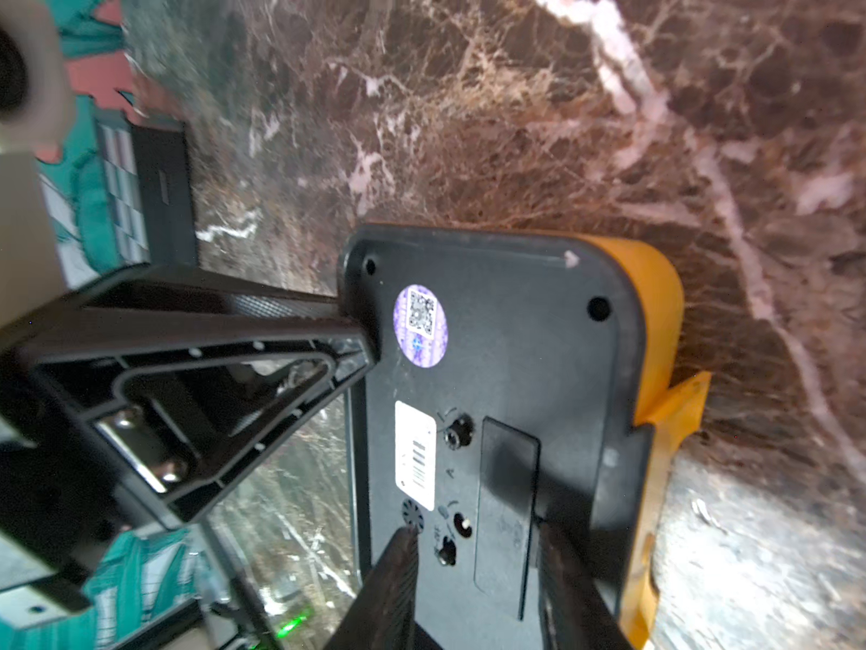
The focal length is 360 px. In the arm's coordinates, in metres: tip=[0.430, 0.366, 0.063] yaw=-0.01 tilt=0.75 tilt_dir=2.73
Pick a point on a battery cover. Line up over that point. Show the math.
Battery cover: at (508, 494)
Spot straight below the gripper: (497, 523)
Offset right in the picture: about 0.004 m
Offset up in the picture: about 0.010 m
Picture right, in the arm's axes = (cos(yaw), sin(yaw)) = (cos(-0.01), sin(-0.01)) = (1.000, -0.010)
Picture up, in the arm's axes = (-sin(yaw), cos(yaw)) = (0.010, 1.000)
Move = offset right * picture right + offset up * picture up = 0.004 * (1.000, -0.010) + 0.010 * (0.010, 1.000) = (0.004, 0.010) m
New position = tip + move = (0.430, 0.366) + (0.004, 0.010) = (0.434, 0.376) m
Length of the move = sqrt(0.004^2 + 0.010^2) = 0.011 m
Already lined up (within 0.02 m)? 0.011 < 0.02, so yes
